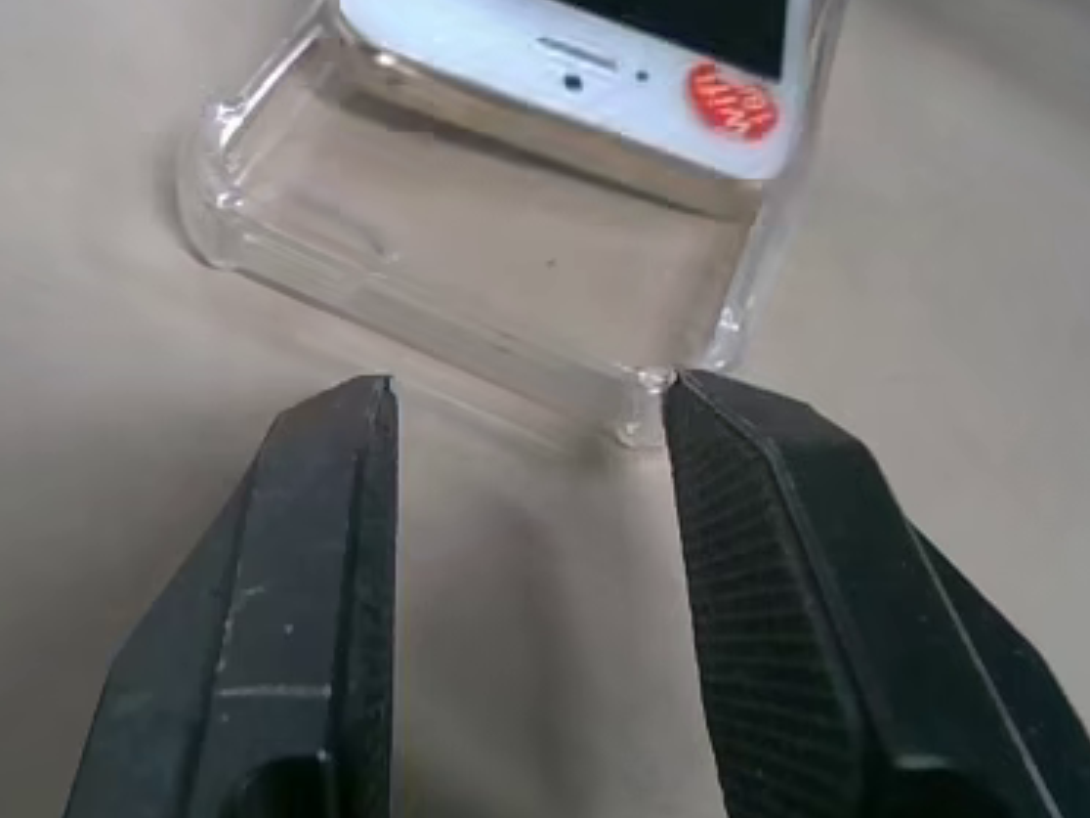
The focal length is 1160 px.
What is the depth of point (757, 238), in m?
0.129
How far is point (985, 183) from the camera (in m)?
0.137
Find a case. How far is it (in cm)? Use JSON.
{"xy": [358, 183], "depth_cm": 12.3}
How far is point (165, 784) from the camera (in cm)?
6.1
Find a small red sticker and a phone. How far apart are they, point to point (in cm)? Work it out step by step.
Small red sticker: at (731, 104), depth ≈ 12.4 cm
Phone: at (678, 60), depth ≈ 12.5 cm
Offset across the image ≈ 0.7 cm
Depth offset = 12.5 − 12.4 = 0.1 cm
Straight-line distance = √(offset across the image² + depth offset²) = √(0.7² + 0.1²) = 0.7 cm
